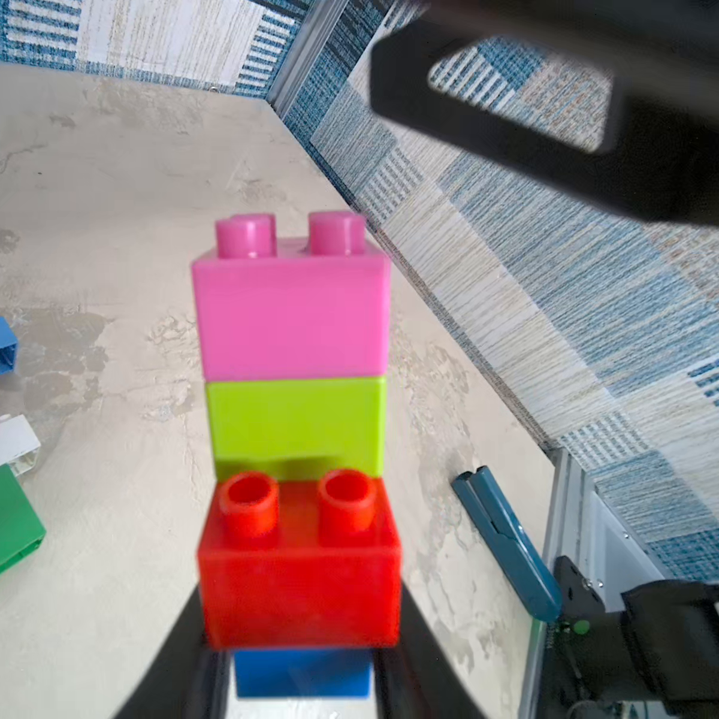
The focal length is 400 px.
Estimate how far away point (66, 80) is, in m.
0.404
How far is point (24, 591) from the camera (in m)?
0.196
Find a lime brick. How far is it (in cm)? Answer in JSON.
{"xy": [287, 428], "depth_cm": 7.1}
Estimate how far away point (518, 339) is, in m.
0.612
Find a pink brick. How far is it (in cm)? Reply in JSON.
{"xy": [291, 301], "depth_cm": 6.5}
